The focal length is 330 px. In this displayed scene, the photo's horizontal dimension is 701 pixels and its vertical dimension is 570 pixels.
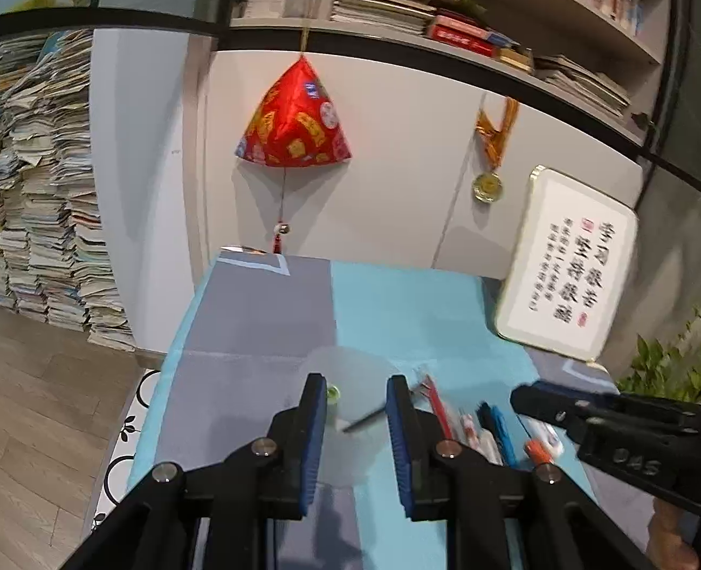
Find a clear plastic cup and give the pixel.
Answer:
(353, 412)

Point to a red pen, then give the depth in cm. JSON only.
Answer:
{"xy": [438, 402], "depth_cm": 30.7}

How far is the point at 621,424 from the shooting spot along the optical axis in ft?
0.287

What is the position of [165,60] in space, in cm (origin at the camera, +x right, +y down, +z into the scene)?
(-32.0, -38.9, 40.6)

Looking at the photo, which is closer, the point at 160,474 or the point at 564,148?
the point at 160,474

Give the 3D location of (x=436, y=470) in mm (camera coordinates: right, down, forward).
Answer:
(20, 44, 68)

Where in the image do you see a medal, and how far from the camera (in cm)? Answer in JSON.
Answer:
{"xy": [488, 186], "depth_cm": 62.1}

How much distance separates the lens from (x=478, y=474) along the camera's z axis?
0.063 m

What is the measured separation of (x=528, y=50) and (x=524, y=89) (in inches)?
9.56

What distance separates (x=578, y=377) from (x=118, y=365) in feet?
3.727

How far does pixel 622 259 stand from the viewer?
35.8 cm

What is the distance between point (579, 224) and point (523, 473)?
42.6cm

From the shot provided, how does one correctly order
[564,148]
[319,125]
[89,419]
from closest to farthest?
[319,125] < [564,148] < [89,419]

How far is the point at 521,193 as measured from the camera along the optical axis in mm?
641

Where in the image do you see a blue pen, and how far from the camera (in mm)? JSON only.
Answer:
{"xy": [501, 428], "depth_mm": 282}

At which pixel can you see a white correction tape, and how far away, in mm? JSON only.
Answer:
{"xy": [543, 434], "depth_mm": 271}

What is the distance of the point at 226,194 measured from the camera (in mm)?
632

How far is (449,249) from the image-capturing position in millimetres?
725

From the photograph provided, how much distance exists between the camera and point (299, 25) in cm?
45.5

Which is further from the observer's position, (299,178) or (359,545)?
(299,178)

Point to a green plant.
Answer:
(671, 370)

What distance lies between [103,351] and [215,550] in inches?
44.43

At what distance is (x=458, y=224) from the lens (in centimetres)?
68.7
